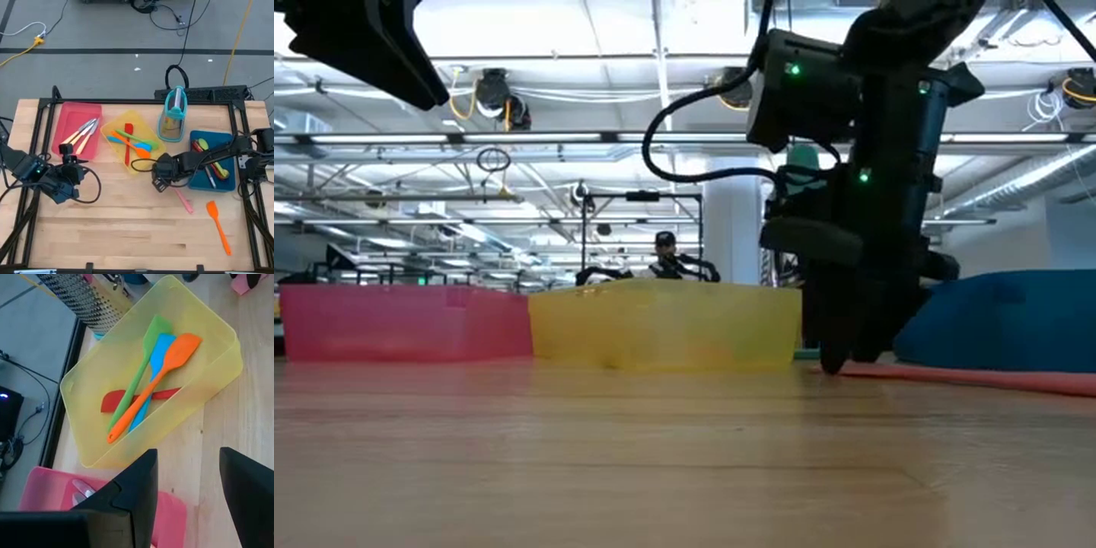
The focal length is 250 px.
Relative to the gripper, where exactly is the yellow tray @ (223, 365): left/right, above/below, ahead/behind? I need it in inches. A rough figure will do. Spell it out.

Right: two inches; up: zero inches; forward: seven inches.

